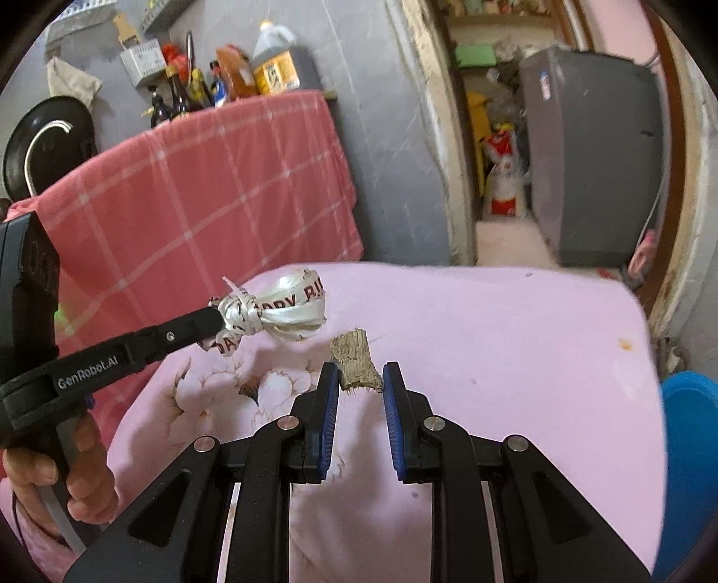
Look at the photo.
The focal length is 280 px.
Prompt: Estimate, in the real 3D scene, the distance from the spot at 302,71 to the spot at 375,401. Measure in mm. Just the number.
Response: 645

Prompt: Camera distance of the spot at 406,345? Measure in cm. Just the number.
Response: 19.4

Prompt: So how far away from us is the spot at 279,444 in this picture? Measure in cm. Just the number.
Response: 6.8

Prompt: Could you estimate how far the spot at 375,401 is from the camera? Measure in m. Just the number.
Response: 0.163

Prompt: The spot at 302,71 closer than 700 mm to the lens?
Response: yep

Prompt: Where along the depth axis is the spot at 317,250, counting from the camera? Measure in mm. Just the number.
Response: 527

